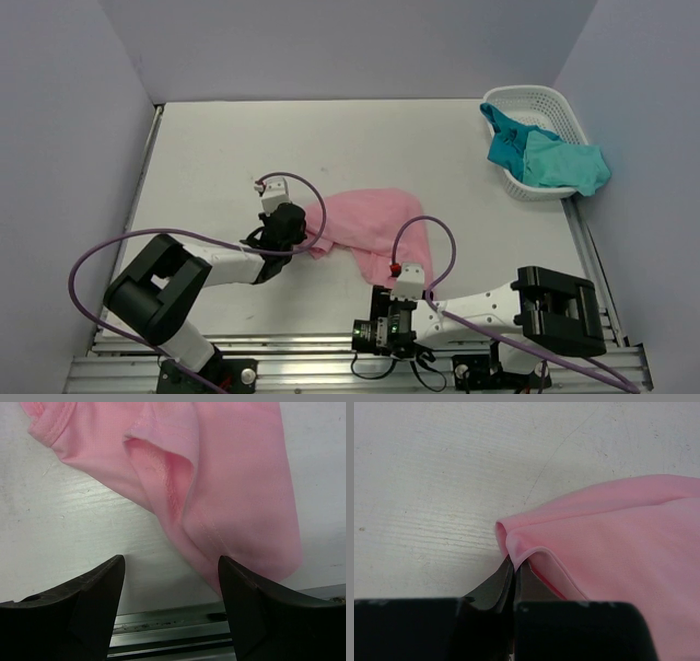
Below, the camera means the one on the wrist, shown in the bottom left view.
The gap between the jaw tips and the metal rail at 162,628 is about 59 millimeters.
